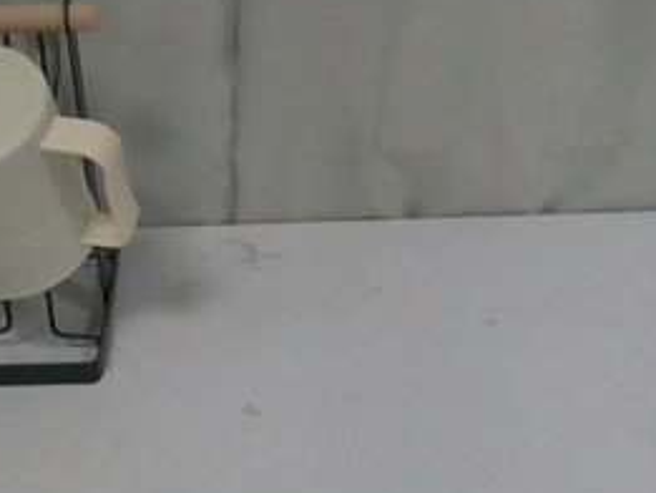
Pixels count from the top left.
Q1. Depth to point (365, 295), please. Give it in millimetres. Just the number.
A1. 573

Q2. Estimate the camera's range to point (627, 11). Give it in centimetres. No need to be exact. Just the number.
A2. 56

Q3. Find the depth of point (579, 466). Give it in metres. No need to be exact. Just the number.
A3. 0.47

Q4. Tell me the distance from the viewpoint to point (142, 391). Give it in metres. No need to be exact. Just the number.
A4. 0.50

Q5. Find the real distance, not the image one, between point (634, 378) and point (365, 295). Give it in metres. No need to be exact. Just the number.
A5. 0.15

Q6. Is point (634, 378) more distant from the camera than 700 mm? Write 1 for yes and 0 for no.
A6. 0

